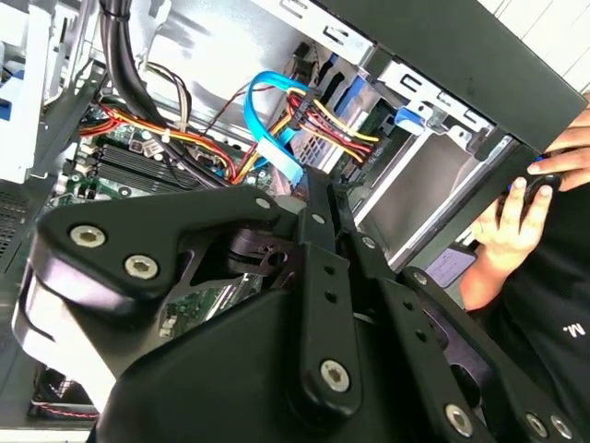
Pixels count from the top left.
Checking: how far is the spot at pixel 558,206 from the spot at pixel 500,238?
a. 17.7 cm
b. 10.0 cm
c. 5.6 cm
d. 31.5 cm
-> a
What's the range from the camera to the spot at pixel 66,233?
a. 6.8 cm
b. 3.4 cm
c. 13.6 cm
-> a
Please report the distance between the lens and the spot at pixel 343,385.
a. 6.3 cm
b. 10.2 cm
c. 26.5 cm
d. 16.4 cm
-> a
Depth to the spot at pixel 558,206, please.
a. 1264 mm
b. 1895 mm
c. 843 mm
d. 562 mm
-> d
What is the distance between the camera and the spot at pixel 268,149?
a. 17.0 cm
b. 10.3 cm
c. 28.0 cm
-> a
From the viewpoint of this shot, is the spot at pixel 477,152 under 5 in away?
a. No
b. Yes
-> a
